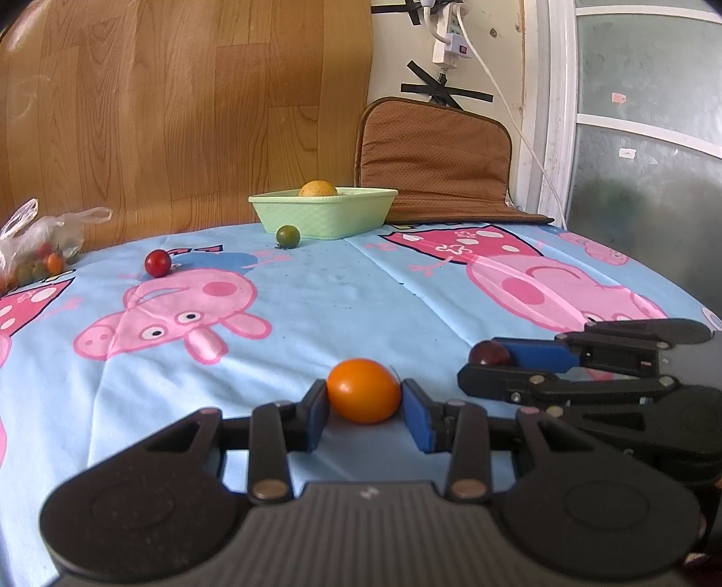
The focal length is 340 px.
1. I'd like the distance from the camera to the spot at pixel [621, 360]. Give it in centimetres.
14.4 centimetres
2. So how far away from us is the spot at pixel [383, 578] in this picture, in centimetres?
3.9 centimetres
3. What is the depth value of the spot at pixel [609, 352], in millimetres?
150 millimetres
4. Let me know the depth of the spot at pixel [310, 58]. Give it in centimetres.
43.9 centimetres
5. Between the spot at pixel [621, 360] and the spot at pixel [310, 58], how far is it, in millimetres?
586 millimetres
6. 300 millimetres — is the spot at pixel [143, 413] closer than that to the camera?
yes
